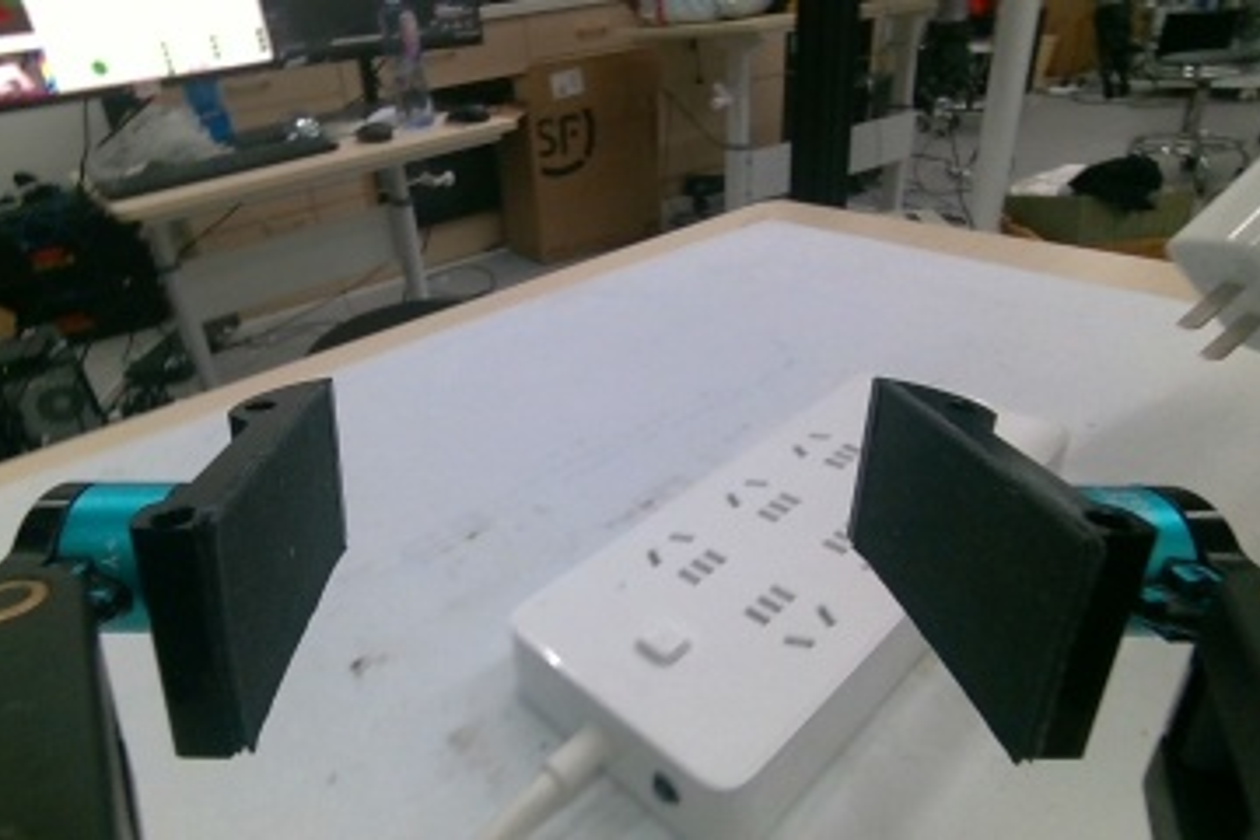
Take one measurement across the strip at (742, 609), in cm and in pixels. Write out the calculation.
True size ≈ 9.3 cm
Endpoints: (671, 505), (839, 751)
Size in pixels = √((839 − 671)² + (751 − 505)²) = 298 px
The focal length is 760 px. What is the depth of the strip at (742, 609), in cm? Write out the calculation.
Depth = focal length × true size / size in pixels = 760 × 9.3 / 298 = 23.7 cm
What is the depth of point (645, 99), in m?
2.637
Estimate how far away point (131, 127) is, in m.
1.480
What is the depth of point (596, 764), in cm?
20.4
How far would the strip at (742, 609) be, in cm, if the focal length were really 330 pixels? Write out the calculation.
Depth = focal length × true size / size in pixels = 330 × 9.3 / 298 = 10.3 cm
